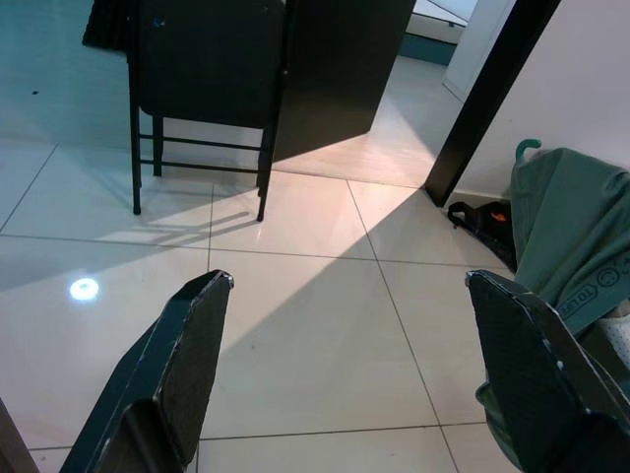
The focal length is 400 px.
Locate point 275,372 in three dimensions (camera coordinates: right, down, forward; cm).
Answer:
(-9.6, 30.8, 90.7)

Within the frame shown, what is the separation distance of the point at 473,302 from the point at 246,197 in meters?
1.280

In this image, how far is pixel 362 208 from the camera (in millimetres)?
1468

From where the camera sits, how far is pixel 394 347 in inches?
40.94

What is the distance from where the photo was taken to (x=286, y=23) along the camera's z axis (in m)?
1.000

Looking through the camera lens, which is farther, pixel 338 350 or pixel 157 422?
pixel 338 350

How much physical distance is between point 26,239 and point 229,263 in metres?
0.499

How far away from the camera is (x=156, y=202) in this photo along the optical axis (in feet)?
4.009

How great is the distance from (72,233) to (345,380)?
0.791 metres

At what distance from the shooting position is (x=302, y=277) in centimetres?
114.1

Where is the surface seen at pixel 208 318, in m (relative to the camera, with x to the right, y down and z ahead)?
(-0.023, 0.017, 0.083)

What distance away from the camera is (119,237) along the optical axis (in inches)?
42.52

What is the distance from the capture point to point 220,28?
3.140 ft

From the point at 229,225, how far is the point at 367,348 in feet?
1.792

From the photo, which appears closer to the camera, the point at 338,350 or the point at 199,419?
the point at 199,419

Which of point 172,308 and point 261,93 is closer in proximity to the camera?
point 172,308

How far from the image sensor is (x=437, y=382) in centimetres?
99.2

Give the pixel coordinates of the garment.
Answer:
[580,246]
